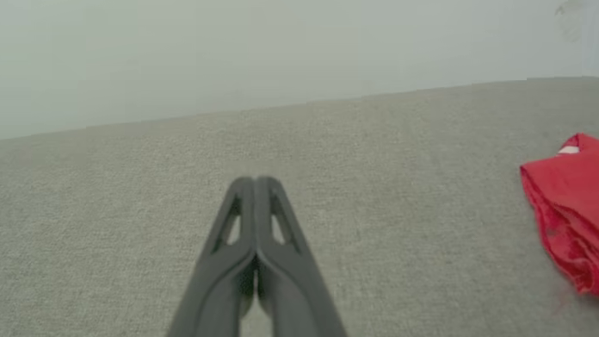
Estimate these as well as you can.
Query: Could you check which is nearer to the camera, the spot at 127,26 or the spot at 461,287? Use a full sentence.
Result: Of the spot at 461,287 and the spot at 127,26, the one nearer the lens is the spot at 461,287.
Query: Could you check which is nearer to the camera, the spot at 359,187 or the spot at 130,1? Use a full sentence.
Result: Of the spot at 130,1 and the spot at 359,187, the one nearer the lens is the spot at 359,187.
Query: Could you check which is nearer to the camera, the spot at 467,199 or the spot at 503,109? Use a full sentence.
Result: Of the spot at 503,109 and the spot at 467,199, the one nearer the lens is the spot at 467,199.
